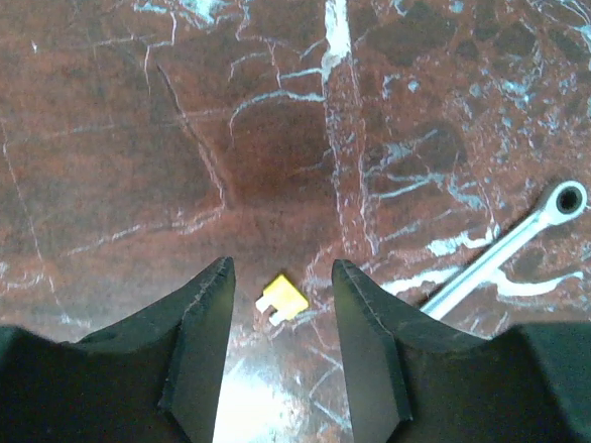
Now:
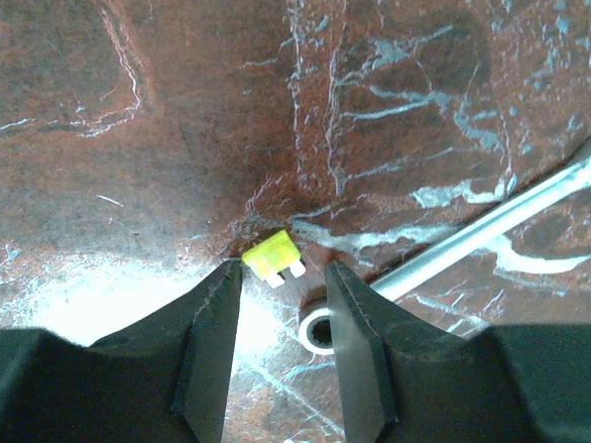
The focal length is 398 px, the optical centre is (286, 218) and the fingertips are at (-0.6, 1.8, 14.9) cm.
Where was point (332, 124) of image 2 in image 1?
[364, 204]
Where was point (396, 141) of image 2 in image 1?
[411, 210]
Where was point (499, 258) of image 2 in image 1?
[499, 287]
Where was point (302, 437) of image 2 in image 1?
out of view
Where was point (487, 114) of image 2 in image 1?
[470, 184]
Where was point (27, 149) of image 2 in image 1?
[138, 248]
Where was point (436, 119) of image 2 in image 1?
[436, 191]
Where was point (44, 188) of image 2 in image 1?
[150, 276]
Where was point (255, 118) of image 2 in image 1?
[309, 206]
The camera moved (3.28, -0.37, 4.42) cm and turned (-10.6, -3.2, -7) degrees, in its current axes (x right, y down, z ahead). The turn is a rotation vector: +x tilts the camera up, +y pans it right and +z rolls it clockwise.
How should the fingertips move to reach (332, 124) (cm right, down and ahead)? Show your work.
In image 1: (364, 204)
Lens distortion: small
Without the rotation = (364, 204) rotated by (10.6, 3.2, 7) degrees = (395, 140)
Shift in x = 395 − 332 = 63 px
Pixels from centre = 395 − 286 = 109 px
Depth = (focal length × move right − pixels from centre × move ahead) / shift = (398 × 3.28 − 109 × 4.42) / 63 = (1305.44 − 481.78) / 63 = 823.66 / 63 = 13.1 cm
Right of the camera = (x − centre x) × depth / focal length = (332 − 286) × 13.1 / 398 = 1.5 cm
Down from the camera = (y − centre y) × depth / focal length = (124 − 218) × 13.1 / 398 = -3.1 cm
Offset = (right, down, depth) − fingertips = (1.5, -3.1, 13.1) − (-0.6, 1.8, 14.9) = (2.1, -4.9, -1.8) cm
Would the fingertips close on that exact spot? no
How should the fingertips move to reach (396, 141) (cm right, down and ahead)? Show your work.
In image 1: (411, 210)
Lens distortion: small
Without the rotation = (411, 210) rotated by (10.6, 3.2, 7) degrees = (443, 152)
Shift in x = 443 − 396 = 47 px
Pixels from centre = 443 − 286 = 157 px
Depth = (focal length × move right − pixels from centre × move ahead) / shift = (398 × 3.28 − 157 × 4.42) / 47 = (1305.44 − 693.94) / 47 = 611.5 / 47 = 13.0 cm
Right of the camera = (x − centre x) × depth / focal length = (396 − 286) × 13.0 / 398 = 3.6 cm
Down from the camera = (y − centre y) × depth / focal length = (141 − 218) × 13.0 / 398 = -2.5 cm
Offset = (right, down, depth) − fingertips = (3.6, -2.5, 13.0) − (-0.6, 1.8, 14.9) = (4.2, -4.3, -1.9) cm
Would the fingertips close on that exact spot? no
